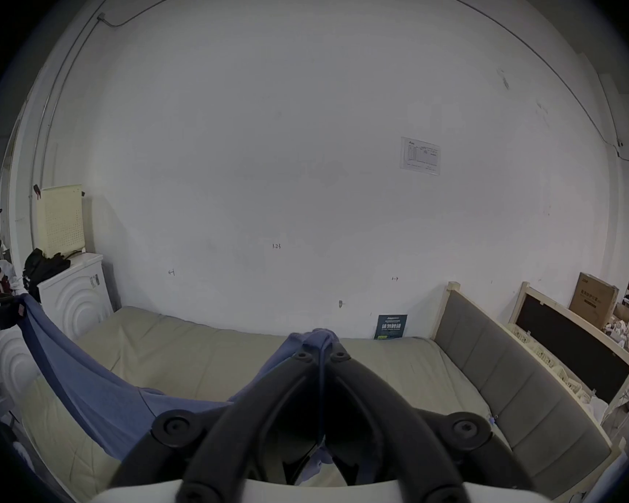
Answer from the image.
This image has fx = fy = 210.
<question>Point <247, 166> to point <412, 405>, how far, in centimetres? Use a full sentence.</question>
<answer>The distance of point <247, 166> from point <412, 405> is about 122.7 centimetres.</answer>
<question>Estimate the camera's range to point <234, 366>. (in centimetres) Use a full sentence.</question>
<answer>From the viewpoint of this photo, point <234, 366> is 75.7 centimetres away.</answer>
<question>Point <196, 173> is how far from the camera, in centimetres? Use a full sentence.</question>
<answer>Point <196, 173> sits 89.8 centimetres from the camera.</answer>
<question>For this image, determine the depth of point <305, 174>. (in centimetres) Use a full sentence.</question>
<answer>From the viewpoint of this photo, point <305, 174> is 90.3 centimetres away.</answer>
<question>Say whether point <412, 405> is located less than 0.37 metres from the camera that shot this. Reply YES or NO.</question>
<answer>NO</answer>
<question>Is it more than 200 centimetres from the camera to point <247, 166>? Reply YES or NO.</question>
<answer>NO</answer>
